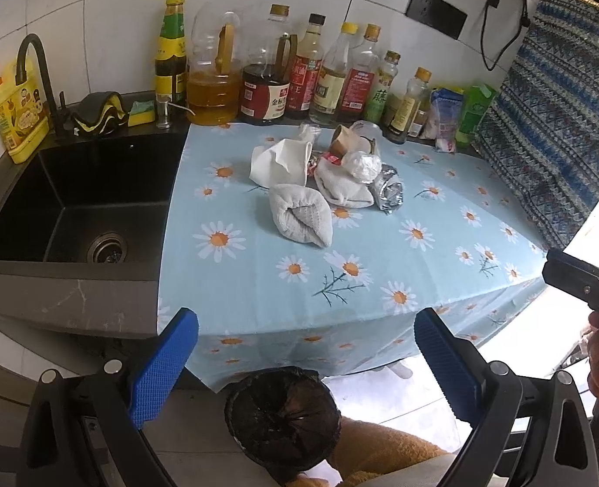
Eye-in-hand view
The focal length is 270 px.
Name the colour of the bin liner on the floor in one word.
Black
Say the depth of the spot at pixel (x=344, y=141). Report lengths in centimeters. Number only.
41.5
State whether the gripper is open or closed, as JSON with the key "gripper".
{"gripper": "open"}
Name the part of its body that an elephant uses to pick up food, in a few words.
Its trunk
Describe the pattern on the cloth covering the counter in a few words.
White daisies with orange centres
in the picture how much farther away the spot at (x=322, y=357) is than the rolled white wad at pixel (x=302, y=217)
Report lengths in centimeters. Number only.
11.5
